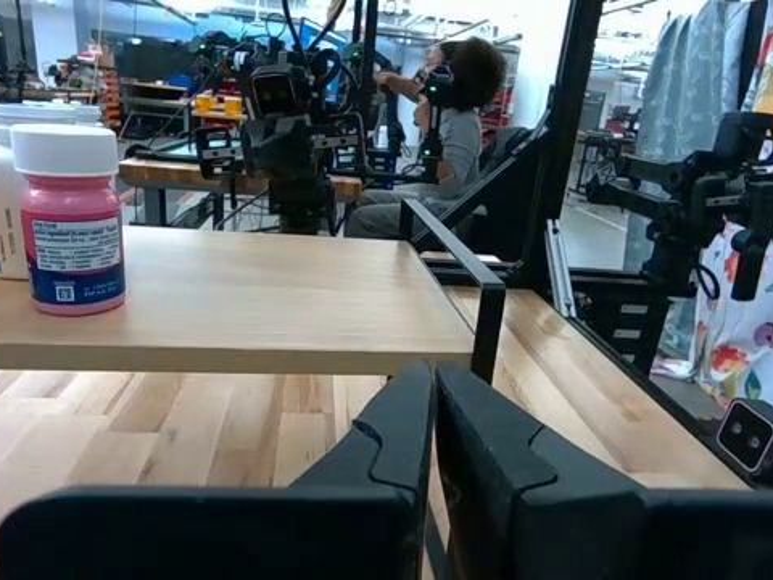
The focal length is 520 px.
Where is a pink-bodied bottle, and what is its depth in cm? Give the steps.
Position in the image: (65, 153)
Edge pixels: (62, 126), (75, 314)
Size in pixels = √((75 − 62)² + (314 − 126)²) = 188 px
Actual size ≈ 8.0 cm
Distance from the camera = focal length × actual size / size in pixels = 520 × 8.0 / 188 = 22.1 cm
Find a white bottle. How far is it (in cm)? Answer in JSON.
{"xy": [0, 182], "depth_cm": 23.9}
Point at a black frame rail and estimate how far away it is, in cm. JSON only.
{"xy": [427, 216], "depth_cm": 34.9}
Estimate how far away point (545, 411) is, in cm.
46.8
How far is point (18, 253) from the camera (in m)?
0.26
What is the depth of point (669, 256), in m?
0.80
